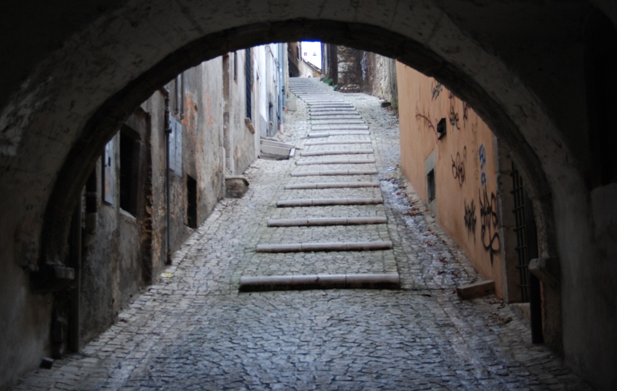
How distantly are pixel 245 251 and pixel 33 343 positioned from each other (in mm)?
4613

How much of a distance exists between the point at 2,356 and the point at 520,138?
12.2 ft

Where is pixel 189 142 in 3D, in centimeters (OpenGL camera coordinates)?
(-178, 79, -975)

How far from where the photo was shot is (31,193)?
4309 millimetres

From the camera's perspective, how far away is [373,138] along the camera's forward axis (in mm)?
18453

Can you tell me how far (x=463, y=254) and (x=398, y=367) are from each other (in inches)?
144

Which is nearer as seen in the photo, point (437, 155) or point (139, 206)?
point (139, 206)

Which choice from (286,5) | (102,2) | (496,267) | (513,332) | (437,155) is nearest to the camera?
(102,2)

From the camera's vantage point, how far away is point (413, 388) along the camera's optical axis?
172 inches

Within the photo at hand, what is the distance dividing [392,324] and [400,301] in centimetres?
81

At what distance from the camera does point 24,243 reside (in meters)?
4.32

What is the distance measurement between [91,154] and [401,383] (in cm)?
273

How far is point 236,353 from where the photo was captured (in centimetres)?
534

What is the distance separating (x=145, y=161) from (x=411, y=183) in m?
6.18

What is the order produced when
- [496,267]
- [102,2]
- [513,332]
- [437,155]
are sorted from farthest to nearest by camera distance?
[437,155] > [496,267] > [513,332] > [102,2]

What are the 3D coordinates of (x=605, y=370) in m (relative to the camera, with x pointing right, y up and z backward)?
(1.72, -1.02, -3.79)

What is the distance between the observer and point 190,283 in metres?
7.84

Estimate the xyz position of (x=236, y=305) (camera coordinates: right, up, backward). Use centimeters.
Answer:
(-76, -116, -693)

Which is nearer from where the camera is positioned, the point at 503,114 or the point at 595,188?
the point at 595,188

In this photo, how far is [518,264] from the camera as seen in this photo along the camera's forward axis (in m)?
6.23

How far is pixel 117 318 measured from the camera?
6.40 meters

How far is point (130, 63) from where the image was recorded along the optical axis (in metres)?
4.36

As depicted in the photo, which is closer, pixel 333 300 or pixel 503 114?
pixel 503 114
